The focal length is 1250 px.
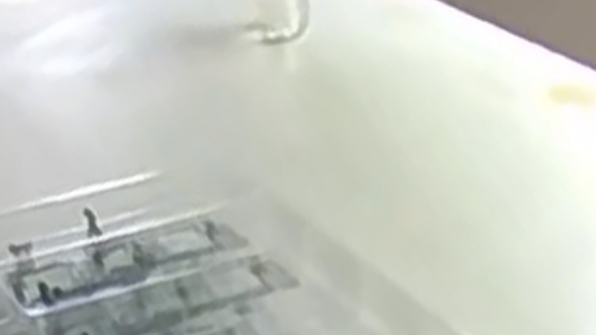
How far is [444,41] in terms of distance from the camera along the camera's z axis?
110.2 cm

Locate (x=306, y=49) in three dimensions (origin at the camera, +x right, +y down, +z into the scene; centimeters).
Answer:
(0.8, -10.9, 115.3)

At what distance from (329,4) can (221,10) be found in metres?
0.297

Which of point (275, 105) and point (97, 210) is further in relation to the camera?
point (275, 105)

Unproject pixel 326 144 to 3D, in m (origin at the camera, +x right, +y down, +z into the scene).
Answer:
(0.024, -0.020, 1.075)

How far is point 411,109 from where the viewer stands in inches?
42.34

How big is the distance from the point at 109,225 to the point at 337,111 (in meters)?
0.446

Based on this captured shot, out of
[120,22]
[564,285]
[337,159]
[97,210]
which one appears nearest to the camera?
[97,210]

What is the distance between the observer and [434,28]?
111.5cm

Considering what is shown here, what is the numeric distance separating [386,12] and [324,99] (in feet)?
0.350

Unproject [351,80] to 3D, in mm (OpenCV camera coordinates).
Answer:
(48, -78, 1112)

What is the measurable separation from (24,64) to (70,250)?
559mm

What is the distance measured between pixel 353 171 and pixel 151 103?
18.6 cm

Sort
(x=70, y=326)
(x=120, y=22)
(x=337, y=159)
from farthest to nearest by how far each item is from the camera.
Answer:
(x=120, y=22) > (x=337, y=159) > (x=70, y=326)

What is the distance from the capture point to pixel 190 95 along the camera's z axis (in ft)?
3.576

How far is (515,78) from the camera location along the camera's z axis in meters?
1.090

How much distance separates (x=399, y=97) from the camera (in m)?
1.086

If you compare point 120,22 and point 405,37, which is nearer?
point 405,37

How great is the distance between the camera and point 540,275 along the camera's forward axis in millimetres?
822

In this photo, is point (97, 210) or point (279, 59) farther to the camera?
point (279, 59)

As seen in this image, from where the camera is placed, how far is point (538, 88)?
3.560 ft

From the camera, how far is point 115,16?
1.368 meters

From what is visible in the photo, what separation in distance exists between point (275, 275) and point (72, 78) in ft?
1.864
